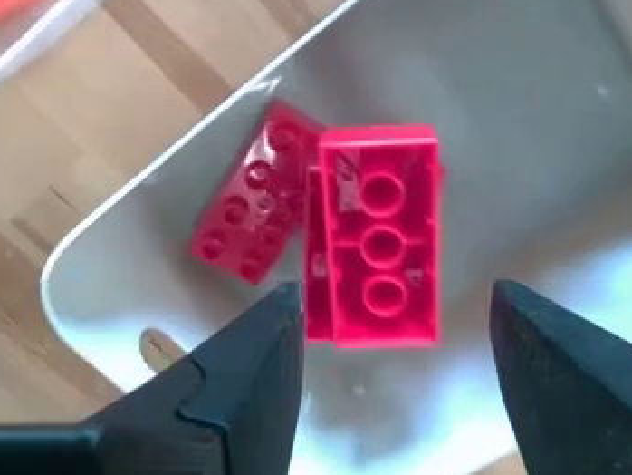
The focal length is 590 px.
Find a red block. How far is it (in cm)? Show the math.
Pixel: (379, 158)
Edge pixels: (326, 239), (437, 234)
Apparent size = √((437 − 326)² + (239 − 234)²) = 111 px
Physical size ≈ 3.0 cm
Distance from the camera = focal length × physical size / apparent size = 590 × 3.0 / 111 = 15.9 cm
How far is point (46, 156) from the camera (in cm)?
22.6
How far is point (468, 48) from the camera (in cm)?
21.5
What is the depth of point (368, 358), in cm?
25.6
